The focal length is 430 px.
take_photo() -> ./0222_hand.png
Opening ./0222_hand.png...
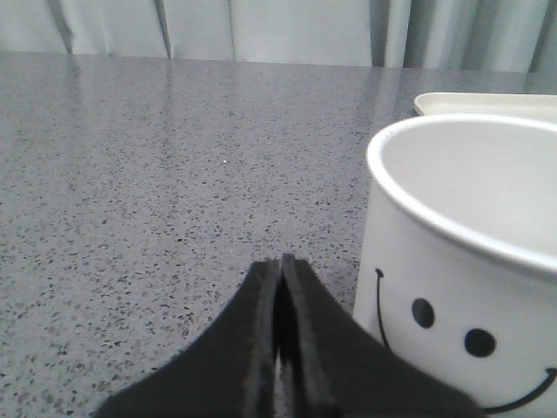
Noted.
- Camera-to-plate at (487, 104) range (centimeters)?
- 43.1 centimetres
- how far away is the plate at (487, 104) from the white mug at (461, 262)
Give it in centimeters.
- 38.8 centimetres
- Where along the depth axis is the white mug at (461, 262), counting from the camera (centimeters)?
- 9.6 centimetres
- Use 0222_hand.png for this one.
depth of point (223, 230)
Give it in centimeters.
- 23.8 centimetres
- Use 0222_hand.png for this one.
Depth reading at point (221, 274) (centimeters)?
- 20.6 centimetres
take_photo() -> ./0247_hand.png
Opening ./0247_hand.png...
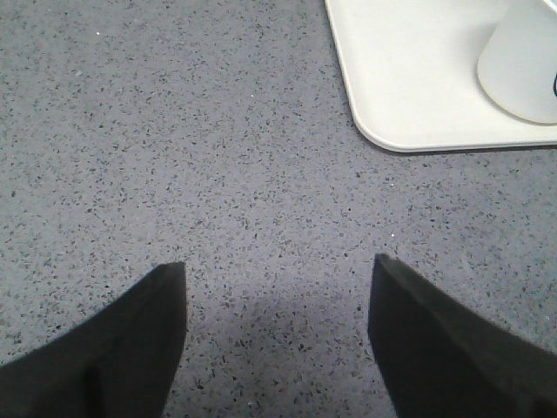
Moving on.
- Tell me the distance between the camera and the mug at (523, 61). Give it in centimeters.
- 28.9 centimetres
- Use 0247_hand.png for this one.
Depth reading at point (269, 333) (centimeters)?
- 23.6 centimetres
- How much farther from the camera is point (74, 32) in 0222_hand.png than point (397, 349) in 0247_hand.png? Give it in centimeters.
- 46.5 centimetres
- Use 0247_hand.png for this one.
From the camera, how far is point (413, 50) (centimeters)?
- 35.5 centimetres
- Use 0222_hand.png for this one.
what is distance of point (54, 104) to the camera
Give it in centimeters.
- 40.7 centimetres
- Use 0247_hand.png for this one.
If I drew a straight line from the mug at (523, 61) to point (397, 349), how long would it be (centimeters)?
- 26.4 centimetres
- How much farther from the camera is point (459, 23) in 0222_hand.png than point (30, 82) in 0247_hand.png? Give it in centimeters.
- 25.3 centimetres
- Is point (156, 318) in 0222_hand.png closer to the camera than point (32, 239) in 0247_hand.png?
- Yes
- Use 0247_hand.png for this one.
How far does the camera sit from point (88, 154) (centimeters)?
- 28.1 centimetres
